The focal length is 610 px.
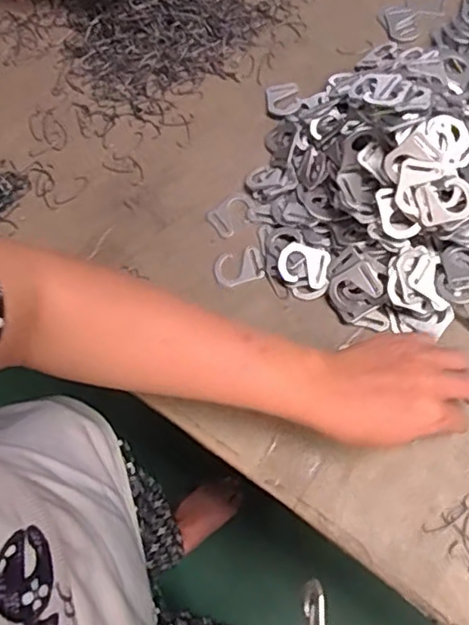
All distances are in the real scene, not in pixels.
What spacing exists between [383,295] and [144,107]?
0.321m

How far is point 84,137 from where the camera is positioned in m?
0.630

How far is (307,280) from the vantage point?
0.536 meters

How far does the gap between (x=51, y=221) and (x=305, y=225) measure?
0.814 ft

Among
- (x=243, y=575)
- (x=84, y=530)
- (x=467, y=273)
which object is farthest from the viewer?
(x=243, y=575)

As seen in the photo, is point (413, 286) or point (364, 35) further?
point (364, 35)

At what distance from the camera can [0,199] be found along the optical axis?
0.614 meters

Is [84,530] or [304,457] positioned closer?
[84,530]

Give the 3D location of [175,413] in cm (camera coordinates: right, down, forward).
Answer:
(-4.6, 8.1, 51.8)

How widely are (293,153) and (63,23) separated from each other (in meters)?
0.321

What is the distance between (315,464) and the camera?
50.0 cm

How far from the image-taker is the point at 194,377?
41.3 centimetres

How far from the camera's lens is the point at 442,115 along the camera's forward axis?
47.2 cm

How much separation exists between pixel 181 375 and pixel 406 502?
8.28 inches

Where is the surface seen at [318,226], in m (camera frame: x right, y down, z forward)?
(0.078, -0.081, 0.546)

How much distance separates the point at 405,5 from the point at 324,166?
24.1cm

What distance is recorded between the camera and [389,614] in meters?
1.125

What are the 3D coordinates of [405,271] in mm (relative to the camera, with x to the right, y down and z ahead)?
(145, -36, 496)

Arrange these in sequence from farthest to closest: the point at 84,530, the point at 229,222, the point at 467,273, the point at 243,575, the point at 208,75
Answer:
the point at 243,575 → the point at 208,75 → the point at 229,222 → the point at 467,273 → the point at 84,530

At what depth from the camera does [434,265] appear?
1.619 ft

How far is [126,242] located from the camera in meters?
0.575

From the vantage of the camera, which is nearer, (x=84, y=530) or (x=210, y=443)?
(x=84, y=530)

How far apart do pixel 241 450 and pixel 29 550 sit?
0.753 feet
